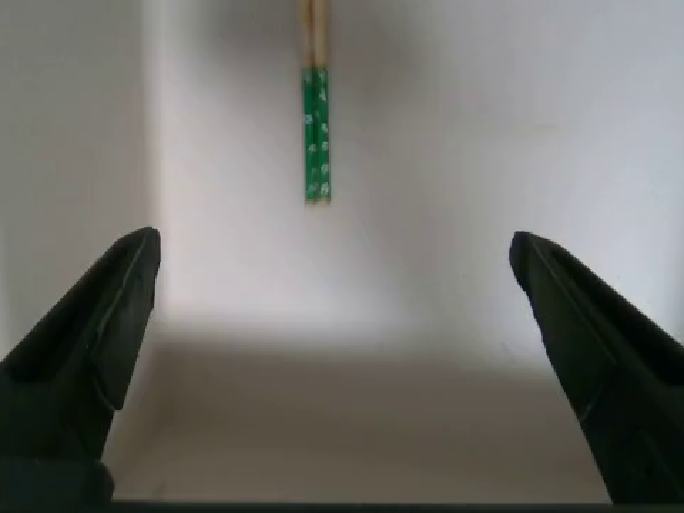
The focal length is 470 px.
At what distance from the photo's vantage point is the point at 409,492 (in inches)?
10.56

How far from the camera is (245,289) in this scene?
1.000 feet

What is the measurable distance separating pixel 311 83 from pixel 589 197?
0.551 ft

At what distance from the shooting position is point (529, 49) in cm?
25.1

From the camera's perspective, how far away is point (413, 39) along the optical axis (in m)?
0.25

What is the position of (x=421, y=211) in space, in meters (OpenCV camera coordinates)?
(0.046, -0.027, 0.281)

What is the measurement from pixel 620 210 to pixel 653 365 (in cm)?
21.6

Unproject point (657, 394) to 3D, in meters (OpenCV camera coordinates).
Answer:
(0.049, 0.021, 0.076)

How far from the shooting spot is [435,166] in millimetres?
273

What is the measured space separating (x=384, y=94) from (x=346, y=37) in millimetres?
37

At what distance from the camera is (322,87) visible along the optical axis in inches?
10.32

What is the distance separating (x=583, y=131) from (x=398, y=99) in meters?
0.10

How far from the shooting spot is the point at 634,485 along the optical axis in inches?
3.20

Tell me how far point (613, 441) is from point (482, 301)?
20.8cm

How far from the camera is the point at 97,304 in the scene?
0.09m

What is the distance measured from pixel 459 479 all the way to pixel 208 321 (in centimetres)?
18.6

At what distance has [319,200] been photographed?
284 millimetres

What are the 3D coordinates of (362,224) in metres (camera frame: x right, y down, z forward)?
(0.012, -0.020, 0.286)
